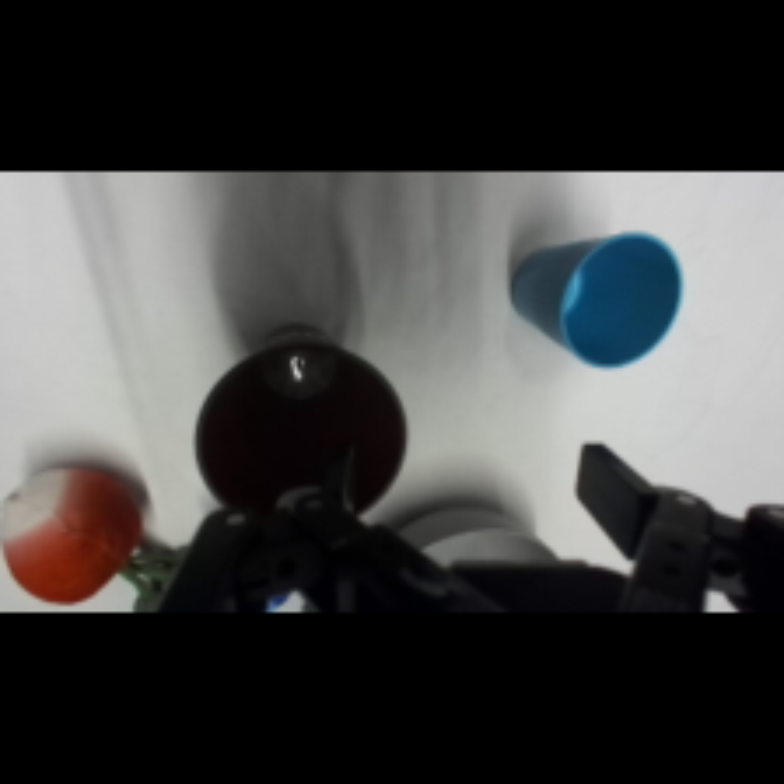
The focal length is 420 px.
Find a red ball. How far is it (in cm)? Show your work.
Pixel: (68, 530)
Opposite edges: (26, 481), (117, 572)
Size in the image = sqrt((117 - 26)^2 + (572 - 481)^2) = 129 px
Physical size ≈ 8.0 cm
Depth = focal length * physical size / size in the image = 420 * 8.0 / 129 = 26.0 cm
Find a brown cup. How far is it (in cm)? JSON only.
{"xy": [299, 428], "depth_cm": 28.6}
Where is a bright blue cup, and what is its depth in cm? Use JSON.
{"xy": [603, 299], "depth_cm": 30.5}
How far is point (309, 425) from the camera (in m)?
0.289
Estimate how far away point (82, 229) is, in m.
0.256
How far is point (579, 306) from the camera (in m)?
0.326
